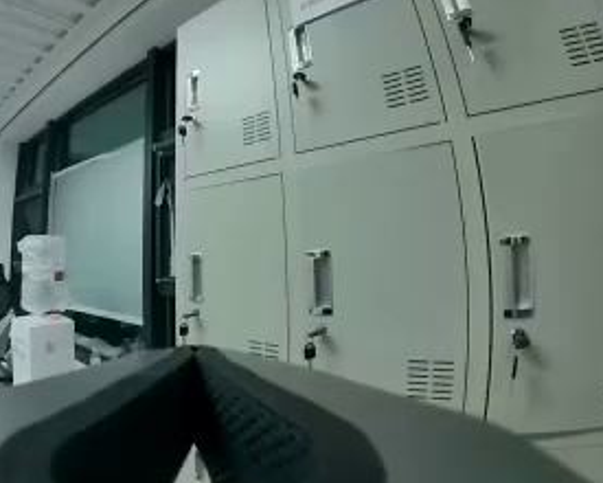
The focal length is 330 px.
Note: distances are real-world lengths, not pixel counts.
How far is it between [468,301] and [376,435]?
484 millimetres

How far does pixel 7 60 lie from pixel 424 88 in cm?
321.0

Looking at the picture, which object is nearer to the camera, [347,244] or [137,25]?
[347,244]

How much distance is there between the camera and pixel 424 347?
20.24 inches

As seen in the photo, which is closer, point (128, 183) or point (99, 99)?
point (128, 183)

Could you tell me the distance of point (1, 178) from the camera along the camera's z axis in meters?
2.81

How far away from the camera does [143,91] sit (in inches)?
79.58

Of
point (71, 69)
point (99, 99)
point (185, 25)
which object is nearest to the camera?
point (185, 25)

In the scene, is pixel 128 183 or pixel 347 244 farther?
pixel 128 183

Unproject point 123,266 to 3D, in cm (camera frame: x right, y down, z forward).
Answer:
(-116.5, 20.1, 201.2)

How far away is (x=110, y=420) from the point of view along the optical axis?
5.9cm

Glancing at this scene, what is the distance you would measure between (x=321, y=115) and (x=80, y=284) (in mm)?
2563

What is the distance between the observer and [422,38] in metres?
0.50

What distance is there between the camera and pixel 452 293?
49.9cm

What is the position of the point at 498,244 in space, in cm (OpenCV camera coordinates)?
(28.0, 1.1, 47.1)

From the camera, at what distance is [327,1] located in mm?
568

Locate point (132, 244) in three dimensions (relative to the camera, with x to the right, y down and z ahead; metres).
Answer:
(-1.078, 0.046, 1.967)

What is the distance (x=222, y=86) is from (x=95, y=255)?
2091 mm

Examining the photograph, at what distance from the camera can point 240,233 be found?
663mm

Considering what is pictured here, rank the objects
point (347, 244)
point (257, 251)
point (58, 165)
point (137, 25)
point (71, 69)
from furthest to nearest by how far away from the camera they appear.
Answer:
point (58, 165) → point (71, 69) → point (137, 25) → point (257, 251) → point (347, 244)

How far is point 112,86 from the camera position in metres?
2.13

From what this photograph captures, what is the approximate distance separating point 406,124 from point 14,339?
7.082 feet

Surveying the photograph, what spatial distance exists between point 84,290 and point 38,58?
6.816 ft
